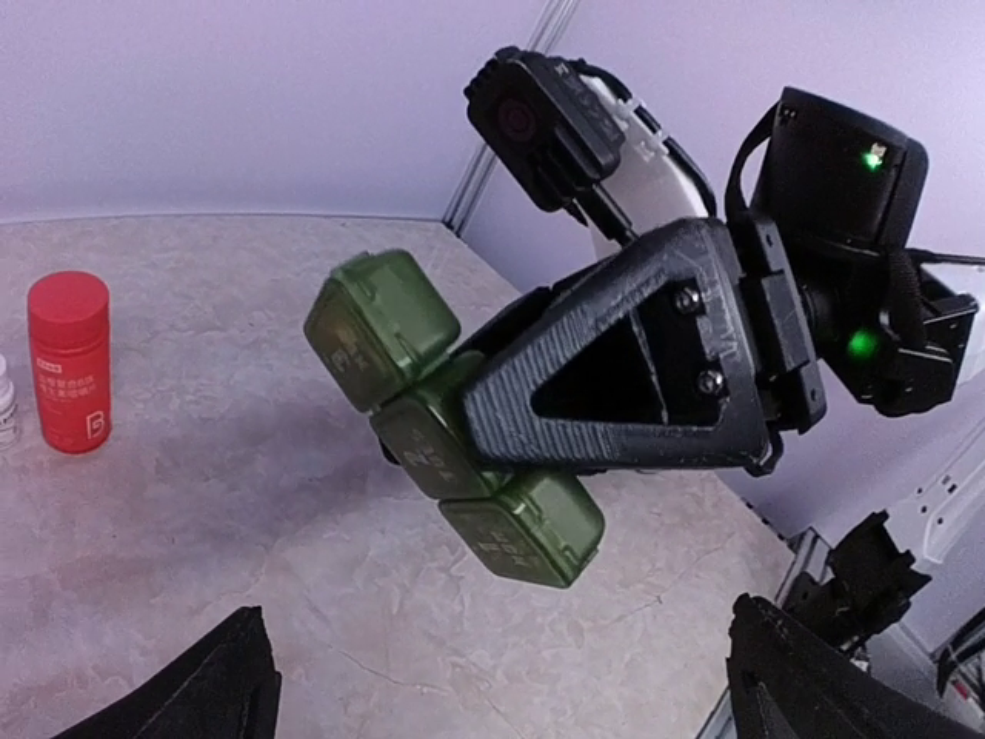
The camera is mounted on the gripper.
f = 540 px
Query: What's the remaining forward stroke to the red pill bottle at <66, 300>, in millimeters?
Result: About 165 mm.
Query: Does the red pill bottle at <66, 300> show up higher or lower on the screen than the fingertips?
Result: Higher.
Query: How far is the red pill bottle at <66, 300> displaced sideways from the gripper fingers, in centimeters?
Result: 23.5 cm left.
